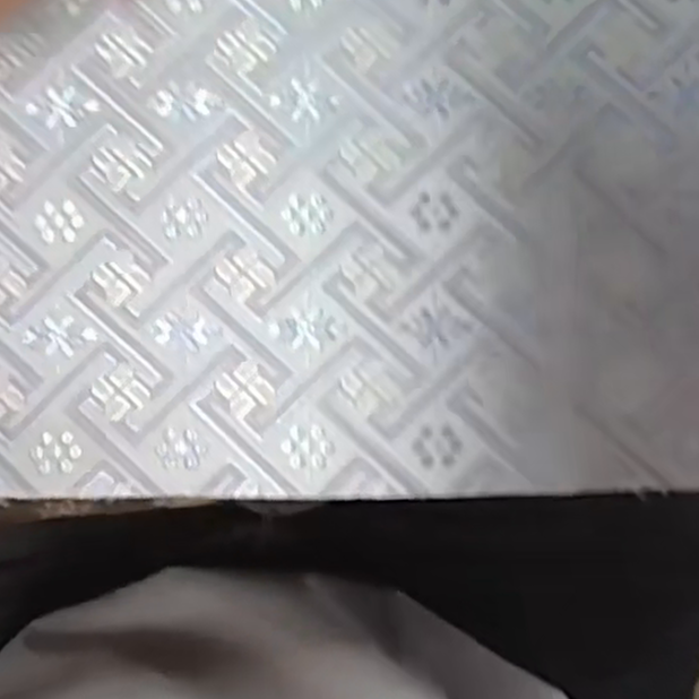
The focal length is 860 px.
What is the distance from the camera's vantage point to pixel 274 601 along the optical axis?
0.436m

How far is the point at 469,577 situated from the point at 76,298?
35.3 centimetres

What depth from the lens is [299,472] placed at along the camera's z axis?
330 mm

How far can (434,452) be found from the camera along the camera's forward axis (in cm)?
33.4

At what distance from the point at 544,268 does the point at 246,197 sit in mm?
114

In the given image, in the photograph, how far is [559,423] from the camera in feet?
1.095

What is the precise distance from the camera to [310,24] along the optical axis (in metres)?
0.309

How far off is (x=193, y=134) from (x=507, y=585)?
1.225ft

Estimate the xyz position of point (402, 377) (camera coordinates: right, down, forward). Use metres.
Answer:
(0.019, 0.008, 0.331)

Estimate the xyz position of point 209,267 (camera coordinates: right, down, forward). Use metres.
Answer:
(-0.053, -0.032, 0.320)

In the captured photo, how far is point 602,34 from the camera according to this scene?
1.024 feet

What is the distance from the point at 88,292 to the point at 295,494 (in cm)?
10.6

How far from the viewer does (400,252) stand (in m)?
0.323

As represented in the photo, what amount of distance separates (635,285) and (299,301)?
0.123 meters

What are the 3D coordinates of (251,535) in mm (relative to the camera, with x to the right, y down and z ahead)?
(-55, 96, 499)

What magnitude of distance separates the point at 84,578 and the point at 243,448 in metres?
0.218

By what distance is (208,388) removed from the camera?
32.7cm

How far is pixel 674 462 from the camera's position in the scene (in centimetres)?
33.8
